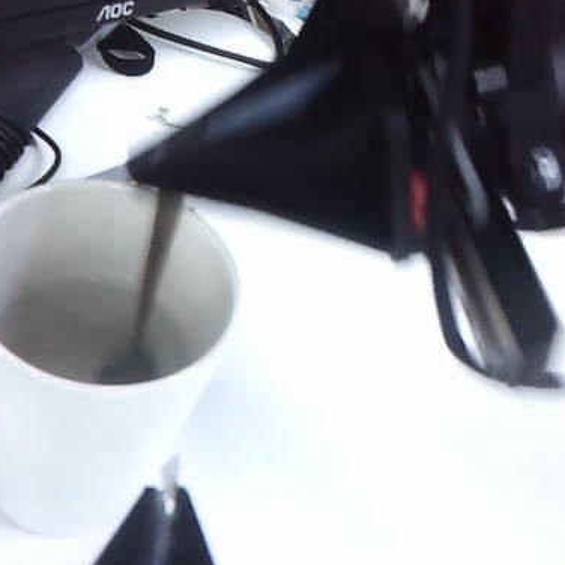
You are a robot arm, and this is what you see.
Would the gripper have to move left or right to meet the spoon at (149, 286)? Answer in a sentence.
In the photo, the spoon at (149, 286) is found to the left of the gripper.
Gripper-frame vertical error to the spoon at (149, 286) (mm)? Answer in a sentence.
The gripper's vertical error to the spoon at (149, 286), expressed in its own frame, is 53 mm down.
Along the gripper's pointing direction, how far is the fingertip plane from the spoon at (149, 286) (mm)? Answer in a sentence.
The along-axis distance from the fingertips to the spoon at (149, 286) works out to 138 mm.
